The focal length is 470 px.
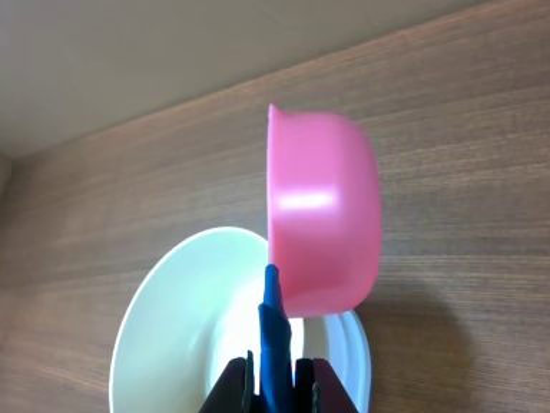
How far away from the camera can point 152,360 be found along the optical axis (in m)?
0.35

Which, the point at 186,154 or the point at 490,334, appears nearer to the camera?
the point at 490,334

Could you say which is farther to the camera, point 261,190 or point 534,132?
point 261,190

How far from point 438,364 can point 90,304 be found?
1.434 feet

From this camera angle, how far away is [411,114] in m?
0.40

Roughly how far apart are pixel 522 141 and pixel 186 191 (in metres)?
0.36

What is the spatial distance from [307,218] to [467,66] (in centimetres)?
32.0

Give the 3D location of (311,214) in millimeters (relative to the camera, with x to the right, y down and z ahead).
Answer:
(10, 2, 129)

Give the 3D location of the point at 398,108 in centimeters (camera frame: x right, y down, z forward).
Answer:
(11.0, -8.7, 41.0)

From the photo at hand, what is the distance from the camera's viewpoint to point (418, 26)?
436mm

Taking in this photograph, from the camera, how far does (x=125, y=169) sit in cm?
66.5

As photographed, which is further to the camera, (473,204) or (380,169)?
(380,169)

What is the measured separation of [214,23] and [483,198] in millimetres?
332

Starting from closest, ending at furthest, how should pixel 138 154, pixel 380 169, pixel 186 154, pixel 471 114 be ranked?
pixel 471 114 → pixel 380 169 → pixel 186 154 → pixel 138 154

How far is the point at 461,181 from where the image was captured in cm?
34.6

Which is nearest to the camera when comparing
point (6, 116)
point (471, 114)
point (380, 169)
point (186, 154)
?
point (471, 114)

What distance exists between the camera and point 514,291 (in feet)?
0.96

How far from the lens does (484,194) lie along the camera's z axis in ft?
1.09

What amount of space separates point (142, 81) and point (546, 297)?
533 millimetres

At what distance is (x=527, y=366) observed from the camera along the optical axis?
0.27 meters

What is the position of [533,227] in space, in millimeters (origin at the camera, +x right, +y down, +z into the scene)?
(170, 14, 302)

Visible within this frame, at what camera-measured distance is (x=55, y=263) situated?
678 millimetres

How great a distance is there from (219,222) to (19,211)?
52.9 centimetres
